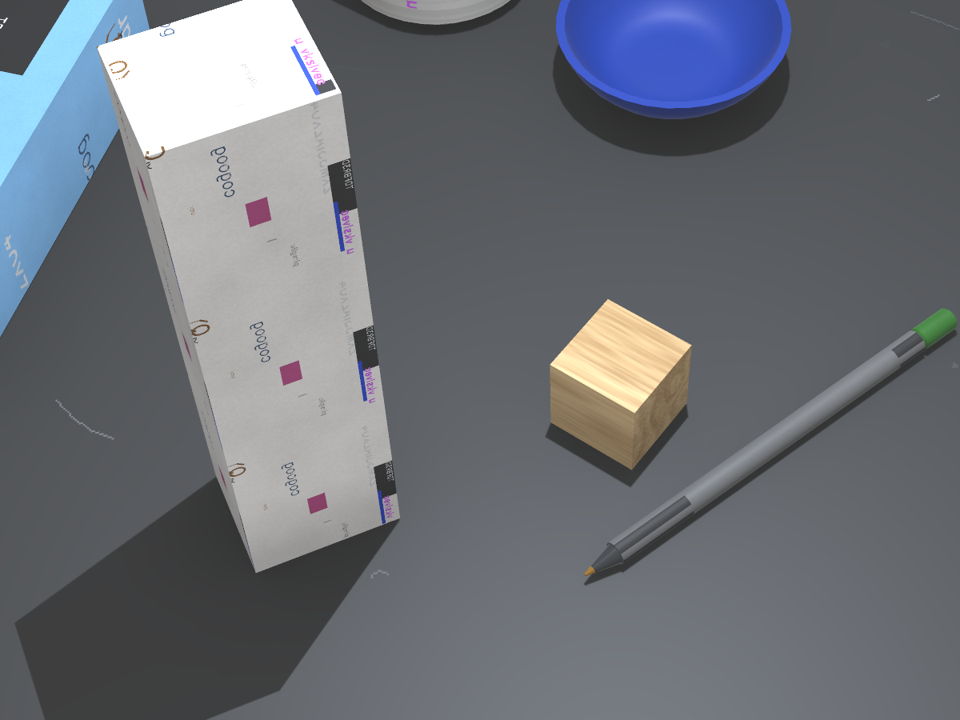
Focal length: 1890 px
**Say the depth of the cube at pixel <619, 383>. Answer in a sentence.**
In camera coordinates, the cube at pixel <619, 383> has a depth of 0.56 m.

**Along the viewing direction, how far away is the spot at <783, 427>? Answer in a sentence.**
The range from the camera to the spot at <783, 427> is 0.57 m.

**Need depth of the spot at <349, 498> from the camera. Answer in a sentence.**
Looking through the camera, the spot at <349, 498> is about 0.55 m away.

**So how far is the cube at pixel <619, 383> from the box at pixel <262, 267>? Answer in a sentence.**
The real-world distance between the cube at pixel <619, 383> and the box at pixel <262, 267> is approximately 0.14 m.

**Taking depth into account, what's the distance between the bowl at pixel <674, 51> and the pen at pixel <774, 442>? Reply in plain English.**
Straight-line distance, the bowl at pixel <674, 51> to the pen at pixel <774, 442>: 0.17 m.

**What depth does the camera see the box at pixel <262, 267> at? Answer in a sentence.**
The range from the camera to the box at pixel <262, 267> is 0.45 m.

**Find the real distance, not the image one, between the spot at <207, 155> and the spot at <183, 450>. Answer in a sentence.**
Measured in 3D, the distance from the spot at <207, 155> to the spot at <183, 450> is 0.18 m.

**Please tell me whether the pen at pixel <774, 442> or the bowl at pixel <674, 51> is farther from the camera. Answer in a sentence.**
Of the pen at pixel <774, 442> and the bowl at pixel <674, 51>, the more remote from the camera is the bowl.

